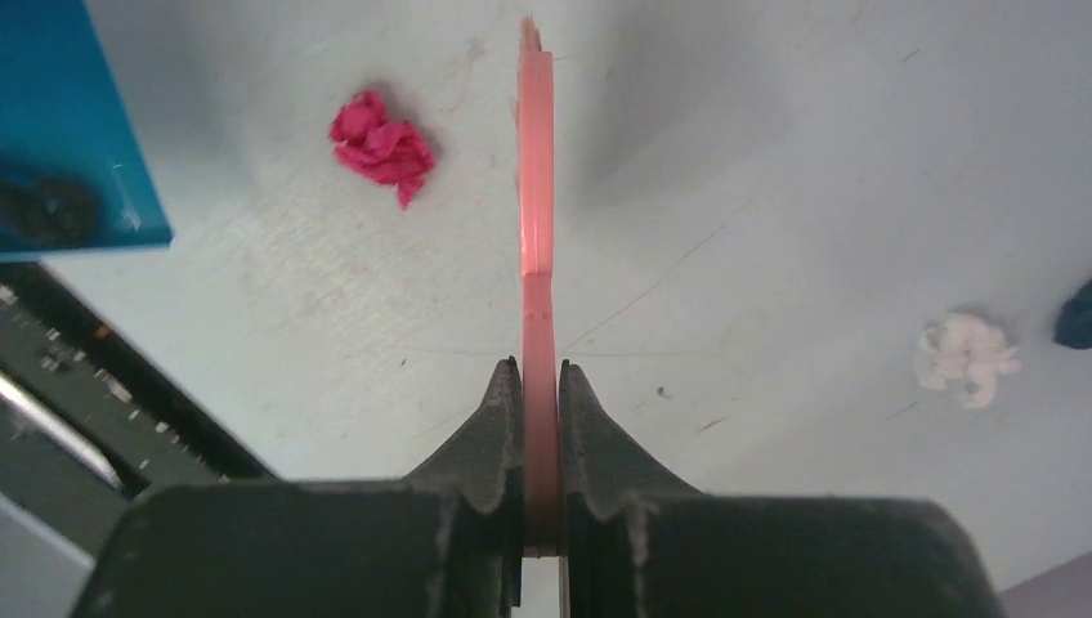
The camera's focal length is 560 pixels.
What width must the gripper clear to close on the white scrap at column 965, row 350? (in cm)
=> 5.8 centimeters
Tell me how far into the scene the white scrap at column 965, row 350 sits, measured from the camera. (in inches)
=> 14.5 inches
